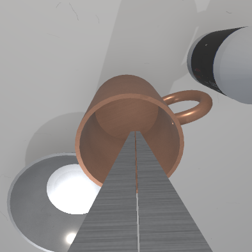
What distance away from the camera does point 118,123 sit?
25.5 cm

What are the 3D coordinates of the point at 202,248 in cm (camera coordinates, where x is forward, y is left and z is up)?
(5.1, -1.7, -2.7)

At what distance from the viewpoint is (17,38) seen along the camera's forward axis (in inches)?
8.97

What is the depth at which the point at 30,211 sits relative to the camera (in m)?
0.272

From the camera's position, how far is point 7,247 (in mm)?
313

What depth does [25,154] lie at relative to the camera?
27.0 centimetres

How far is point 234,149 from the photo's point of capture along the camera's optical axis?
27.4 centimetres

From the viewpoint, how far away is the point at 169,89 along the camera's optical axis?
0.248 metres

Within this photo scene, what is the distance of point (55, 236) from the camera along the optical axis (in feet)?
0.922

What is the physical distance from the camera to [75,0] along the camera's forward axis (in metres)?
0.217
